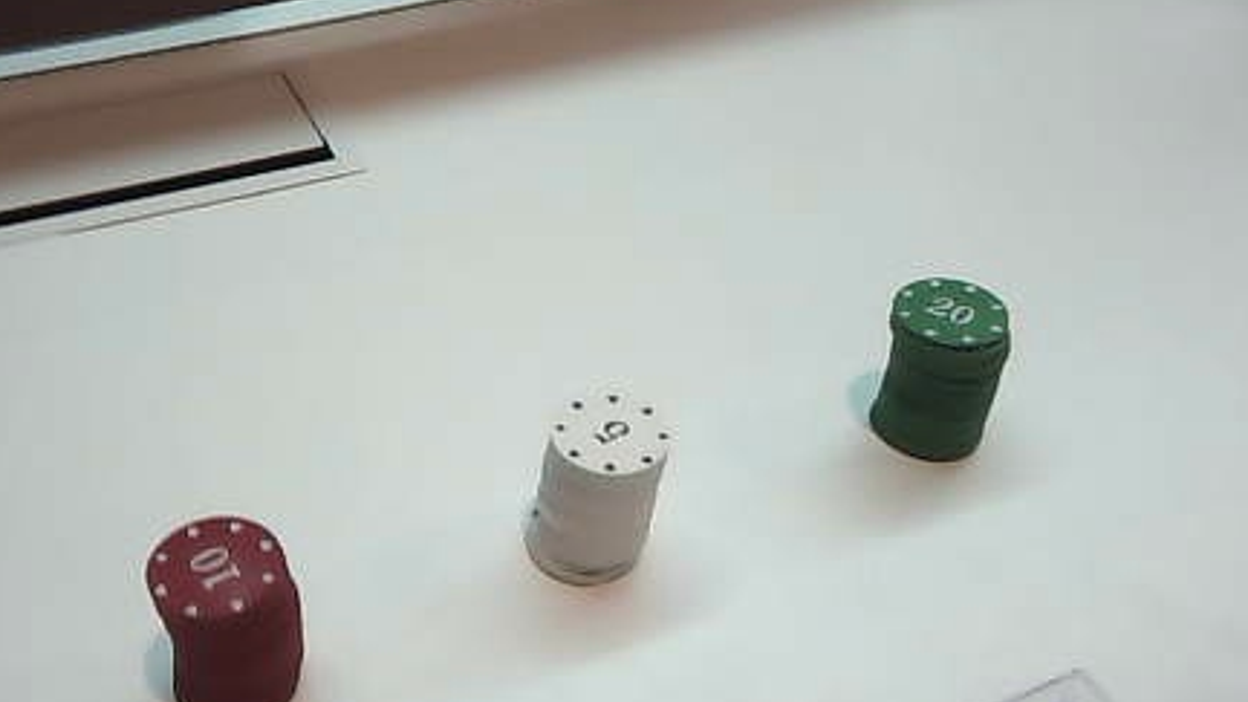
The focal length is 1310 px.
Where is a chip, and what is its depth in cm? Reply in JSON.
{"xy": [951, 310], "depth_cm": 45.6}
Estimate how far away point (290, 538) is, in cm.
44.7
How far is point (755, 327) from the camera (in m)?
0.534
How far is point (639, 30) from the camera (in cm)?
72.8
